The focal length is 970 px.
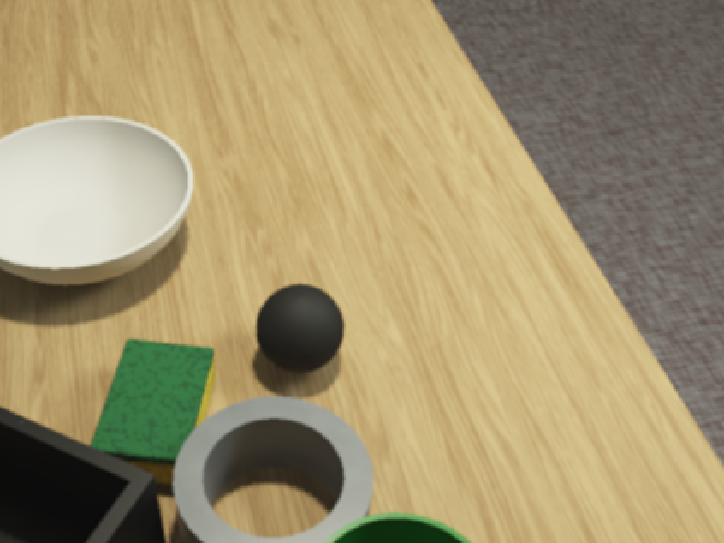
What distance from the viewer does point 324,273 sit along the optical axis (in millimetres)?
691

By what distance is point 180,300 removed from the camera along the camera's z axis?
2.177ft

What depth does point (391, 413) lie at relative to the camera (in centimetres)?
60.4

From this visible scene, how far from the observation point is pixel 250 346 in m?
0.64

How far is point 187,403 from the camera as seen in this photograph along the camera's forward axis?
565mm

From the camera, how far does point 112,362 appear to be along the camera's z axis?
62.0 centimetres

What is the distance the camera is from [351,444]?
527mm
